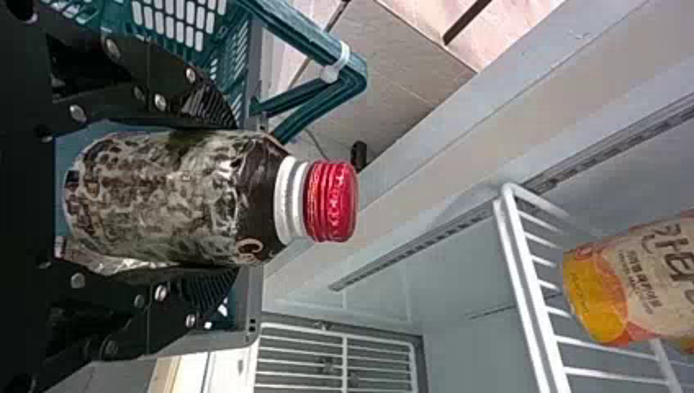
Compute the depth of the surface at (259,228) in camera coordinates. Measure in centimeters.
Somewhere near 15.2 centimeters.
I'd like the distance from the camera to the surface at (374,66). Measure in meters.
Its depth is about 1.038 meters.
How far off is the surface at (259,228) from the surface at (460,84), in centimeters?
Close to 107.2 centimeters.
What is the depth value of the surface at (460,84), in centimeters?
Its depth is about 109.3 centimeters.
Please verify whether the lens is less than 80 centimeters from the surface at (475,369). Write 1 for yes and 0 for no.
1
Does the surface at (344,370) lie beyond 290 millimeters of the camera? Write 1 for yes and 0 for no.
1
